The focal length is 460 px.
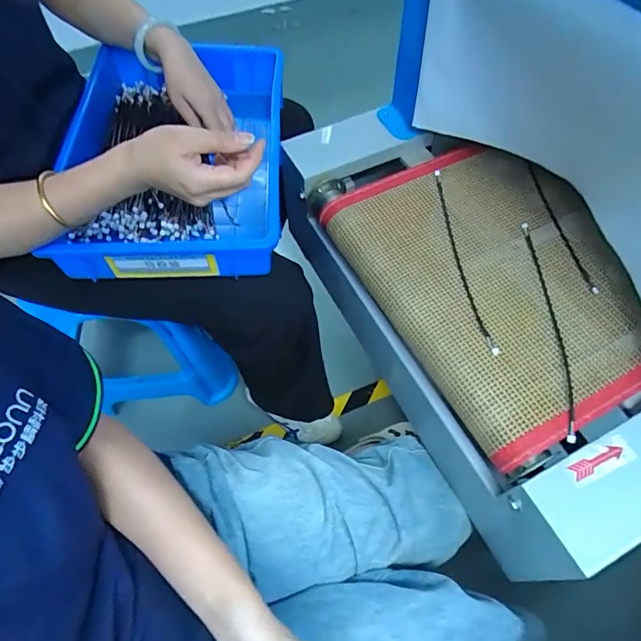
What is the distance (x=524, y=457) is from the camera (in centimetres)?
45.0

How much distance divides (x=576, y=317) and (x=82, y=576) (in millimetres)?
539

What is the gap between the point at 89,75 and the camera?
0.76 metres

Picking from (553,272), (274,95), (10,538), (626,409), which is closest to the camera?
(10,538)

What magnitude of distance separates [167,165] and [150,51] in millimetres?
372

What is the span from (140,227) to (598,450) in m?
0.59

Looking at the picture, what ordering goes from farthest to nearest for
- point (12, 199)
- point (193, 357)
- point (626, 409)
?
point (193, 357) → point (12, 199) → point (626, 409)

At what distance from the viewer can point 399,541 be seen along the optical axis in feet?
1.71

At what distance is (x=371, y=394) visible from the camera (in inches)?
43.81

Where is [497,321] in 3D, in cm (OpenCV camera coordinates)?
(20.3, 0.1, 52.6)

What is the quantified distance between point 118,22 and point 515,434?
78.5cm

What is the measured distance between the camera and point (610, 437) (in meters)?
0.44

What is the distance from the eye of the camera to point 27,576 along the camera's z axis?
26.8cm

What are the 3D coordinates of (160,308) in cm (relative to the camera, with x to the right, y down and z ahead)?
(-23.1, -1.8, 66.0)

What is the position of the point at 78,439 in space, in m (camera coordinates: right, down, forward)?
(-0.173, 0.085, 0.327)

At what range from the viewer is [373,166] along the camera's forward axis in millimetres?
699

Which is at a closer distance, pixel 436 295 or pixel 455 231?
pixel 436 295

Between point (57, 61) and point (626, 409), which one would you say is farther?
point (57, 61)

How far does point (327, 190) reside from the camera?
65.8 centimetres

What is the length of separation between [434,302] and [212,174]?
0.28 metres

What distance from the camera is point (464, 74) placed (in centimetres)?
78.6

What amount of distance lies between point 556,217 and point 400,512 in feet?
1.39

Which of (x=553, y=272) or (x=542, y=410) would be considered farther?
(x=553, y=272)
